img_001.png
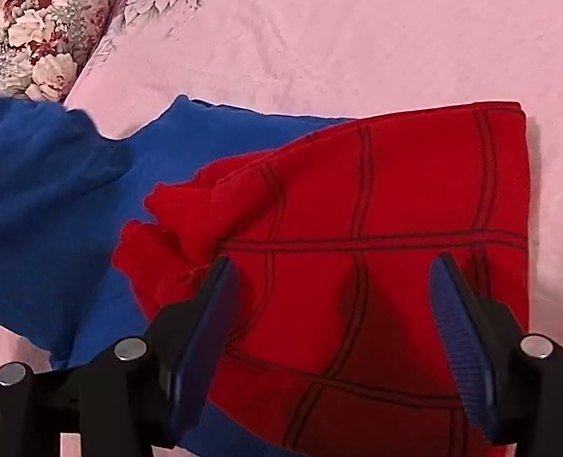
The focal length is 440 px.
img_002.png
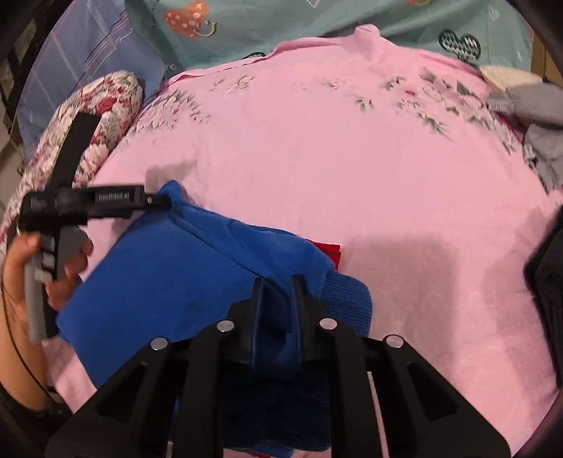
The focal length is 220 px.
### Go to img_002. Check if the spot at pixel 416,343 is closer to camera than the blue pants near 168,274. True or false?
True

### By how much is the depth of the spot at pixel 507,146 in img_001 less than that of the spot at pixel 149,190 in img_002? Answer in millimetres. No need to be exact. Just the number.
127

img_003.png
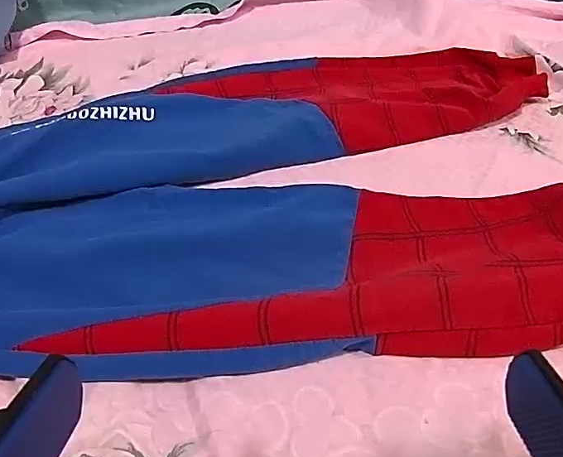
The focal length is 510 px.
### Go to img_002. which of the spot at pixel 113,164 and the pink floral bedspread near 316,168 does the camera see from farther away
spot at pixel 113,164

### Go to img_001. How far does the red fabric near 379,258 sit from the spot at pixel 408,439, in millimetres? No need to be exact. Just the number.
68

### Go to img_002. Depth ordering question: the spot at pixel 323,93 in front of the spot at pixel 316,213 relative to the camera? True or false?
False

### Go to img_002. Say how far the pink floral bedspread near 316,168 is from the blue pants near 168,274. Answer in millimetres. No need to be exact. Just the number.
172

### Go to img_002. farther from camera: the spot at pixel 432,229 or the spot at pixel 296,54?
spot at pixel 296,54

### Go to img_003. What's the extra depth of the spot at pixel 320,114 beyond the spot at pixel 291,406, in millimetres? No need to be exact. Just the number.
180

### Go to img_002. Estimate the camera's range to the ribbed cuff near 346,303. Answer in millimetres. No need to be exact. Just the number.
111

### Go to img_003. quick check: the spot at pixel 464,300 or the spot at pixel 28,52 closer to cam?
spot at pixel 464,300

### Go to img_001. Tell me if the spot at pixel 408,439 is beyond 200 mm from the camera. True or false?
False

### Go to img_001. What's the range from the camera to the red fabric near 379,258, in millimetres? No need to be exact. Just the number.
161

